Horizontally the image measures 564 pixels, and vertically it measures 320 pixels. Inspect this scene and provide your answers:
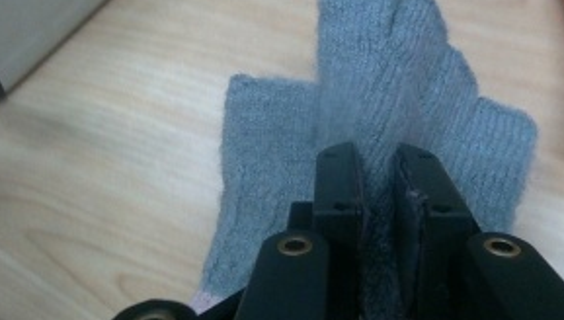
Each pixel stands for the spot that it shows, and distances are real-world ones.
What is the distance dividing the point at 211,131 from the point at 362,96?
0.125 m

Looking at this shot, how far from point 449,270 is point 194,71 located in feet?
0.632

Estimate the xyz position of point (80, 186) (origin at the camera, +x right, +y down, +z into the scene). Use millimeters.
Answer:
(-90, 12, 204)

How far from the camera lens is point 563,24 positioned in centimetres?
21.3

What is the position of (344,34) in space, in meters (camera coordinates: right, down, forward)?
(0.016, -0.031, 0.103)

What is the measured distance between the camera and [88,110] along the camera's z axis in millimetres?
229

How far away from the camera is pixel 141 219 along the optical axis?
0.190 m

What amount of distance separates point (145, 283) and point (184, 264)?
1.6 centimetres

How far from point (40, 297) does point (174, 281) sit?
5.4cm

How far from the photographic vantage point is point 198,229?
18.4 cm

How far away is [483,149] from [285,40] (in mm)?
135

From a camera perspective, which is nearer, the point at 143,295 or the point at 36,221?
the point at 143,295

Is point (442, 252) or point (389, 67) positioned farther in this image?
point (389, 67)

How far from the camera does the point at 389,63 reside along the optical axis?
9.7 cm

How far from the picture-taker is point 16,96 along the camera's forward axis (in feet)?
0.792

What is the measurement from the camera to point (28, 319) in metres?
0.175

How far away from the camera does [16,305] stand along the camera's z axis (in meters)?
0.179

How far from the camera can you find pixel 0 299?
0.181 metres

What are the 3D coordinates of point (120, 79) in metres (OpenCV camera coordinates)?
(-0.085, -0.043, 0.237)

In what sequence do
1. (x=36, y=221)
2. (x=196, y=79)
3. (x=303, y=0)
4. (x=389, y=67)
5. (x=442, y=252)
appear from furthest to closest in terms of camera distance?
(x=303, y=0)
(x=196, y=79)
(x=36, y=221)
(x=389, y=67)
(x=442, y=252)

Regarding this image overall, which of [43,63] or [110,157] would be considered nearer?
[110,157]

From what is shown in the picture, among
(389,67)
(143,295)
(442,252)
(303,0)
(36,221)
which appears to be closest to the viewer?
(442,252)
